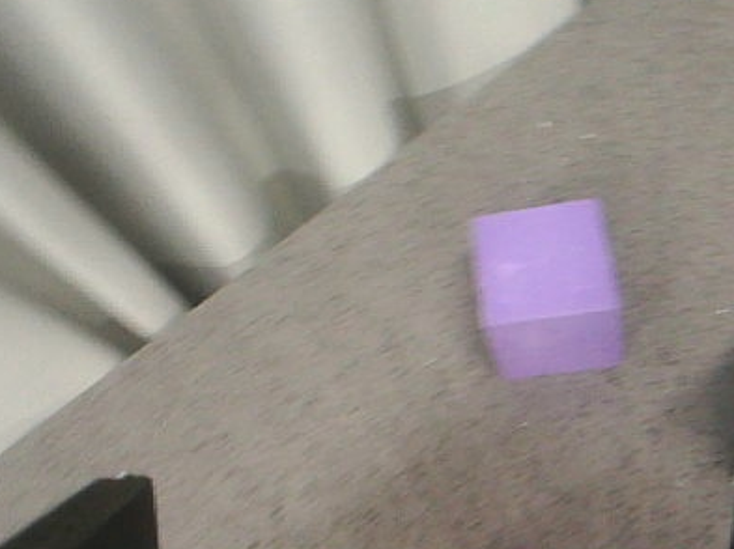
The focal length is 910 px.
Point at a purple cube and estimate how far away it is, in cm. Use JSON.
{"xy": [551, 312], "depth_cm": 39.3}
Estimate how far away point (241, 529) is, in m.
0.435
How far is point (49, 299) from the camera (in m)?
0.462
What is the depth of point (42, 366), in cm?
46.4
